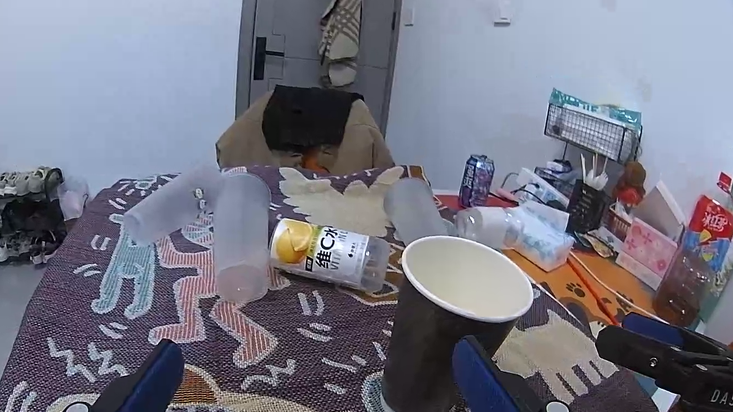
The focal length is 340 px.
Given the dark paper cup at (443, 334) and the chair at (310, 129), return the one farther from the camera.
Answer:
the chair
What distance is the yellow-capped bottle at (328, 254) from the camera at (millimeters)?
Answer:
365 millimeters
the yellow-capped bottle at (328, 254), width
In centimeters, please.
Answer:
6.1 centimeters
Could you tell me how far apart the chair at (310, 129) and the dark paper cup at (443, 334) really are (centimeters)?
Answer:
99.3 centimeters
